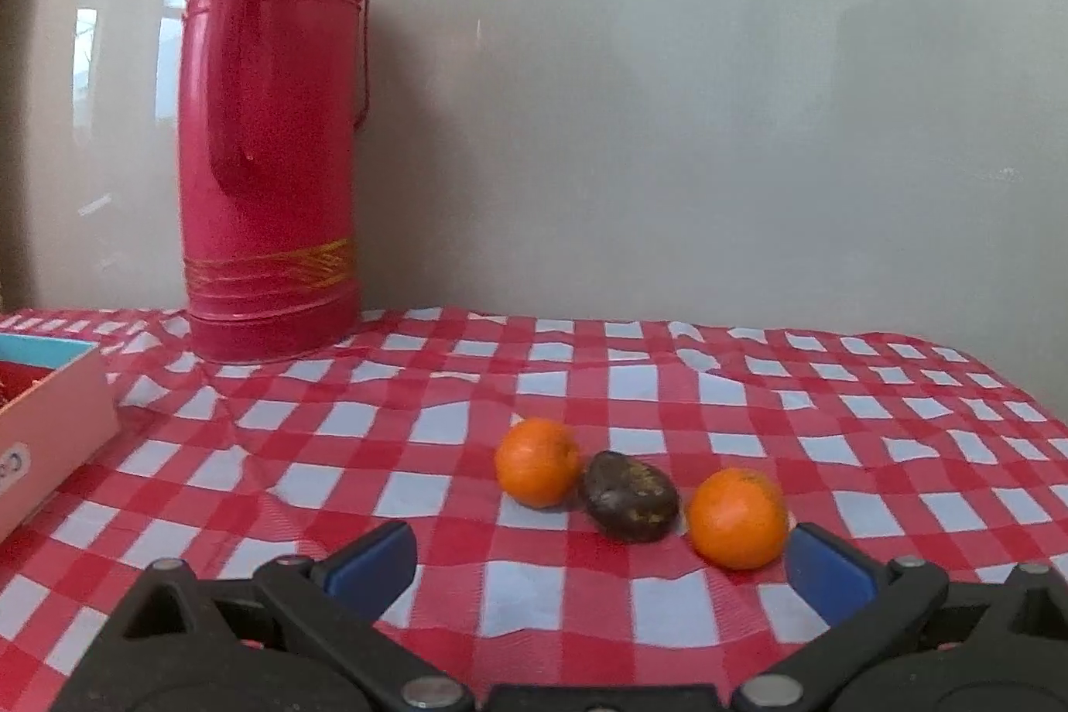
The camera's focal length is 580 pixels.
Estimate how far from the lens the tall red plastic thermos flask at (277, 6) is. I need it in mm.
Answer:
Maybe 269 millimetres.
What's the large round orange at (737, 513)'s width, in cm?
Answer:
Maybe 4.0 centimetres.
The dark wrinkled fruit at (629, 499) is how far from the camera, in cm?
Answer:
Approximately 23.0 centimetres.
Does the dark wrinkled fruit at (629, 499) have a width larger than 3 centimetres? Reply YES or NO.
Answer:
YES
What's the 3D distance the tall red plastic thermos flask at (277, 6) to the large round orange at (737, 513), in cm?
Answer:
Straight line: 40.3 centimetres.
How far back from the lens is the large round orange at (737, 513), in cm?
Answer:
Around 21.4 centimetres.
